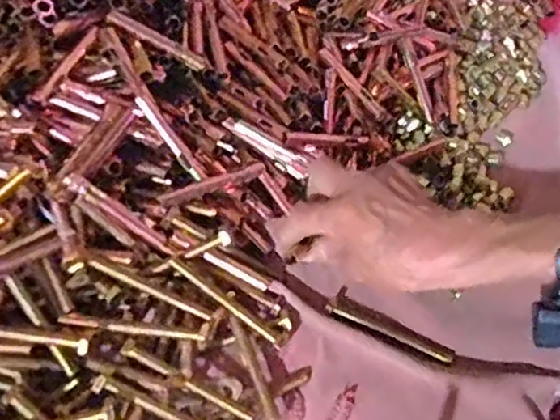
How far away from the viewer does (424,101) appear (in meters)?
0.582

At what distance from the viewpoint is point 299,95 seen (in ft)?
1.842

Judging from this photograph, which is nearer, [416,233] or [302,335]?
[416,233]

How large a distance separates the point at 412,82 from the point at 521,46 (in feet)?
0.459

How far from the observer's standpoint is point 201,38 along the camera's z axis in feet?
1.962

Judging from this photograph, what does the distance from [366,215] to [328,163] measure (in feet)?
0.213

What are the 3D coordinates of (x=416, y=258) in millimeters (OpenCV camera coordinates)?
(95, 34, 445)

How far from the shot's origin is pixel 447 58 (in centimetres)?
60.9

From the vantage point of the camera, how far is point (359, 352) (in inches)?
19.60

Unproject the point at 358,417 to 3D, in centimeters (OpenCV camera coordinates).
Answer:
(5.9, 14.7, 47.9)

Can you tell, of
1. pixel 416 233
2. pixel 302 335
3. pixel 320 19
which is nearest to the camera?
pixel 416 233

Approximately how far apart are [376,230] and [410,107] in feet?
0.595

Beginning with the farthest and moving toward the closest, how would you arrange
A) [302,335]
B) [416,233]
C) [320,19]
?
[320,19] > [302,335] > [416,233]

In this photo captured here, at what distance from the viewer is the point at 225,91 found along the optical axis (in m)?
0.579

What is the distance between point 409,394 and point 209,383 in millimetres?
149

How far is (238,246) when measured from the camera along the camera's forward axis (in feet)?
1.800

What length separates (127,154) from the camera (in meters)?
0.562

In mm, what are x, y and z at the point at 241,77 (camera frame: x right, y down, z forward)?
(-33, -122, 597)

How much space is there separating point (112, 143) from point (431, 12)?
1.102 feet

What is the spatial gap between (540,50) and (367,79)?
205 mm

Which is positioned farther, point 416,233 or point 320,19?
point 320,19

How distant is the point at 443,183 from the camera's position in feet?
1.804
